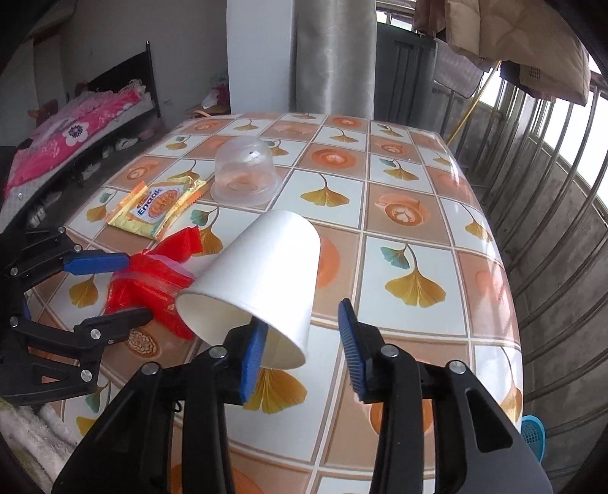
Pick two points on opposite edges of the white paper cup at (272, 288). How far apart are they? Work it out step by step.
Actual span ≈ 6.0 cm
Endpoints: (196, 279), (314, 294)
Span in the image = √((314 - 196)² + (294 - 279)²) = 119 px
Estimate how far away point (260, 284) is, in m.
0.101
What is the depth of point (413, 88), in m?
0.641
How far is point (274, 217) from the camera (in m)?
0.148
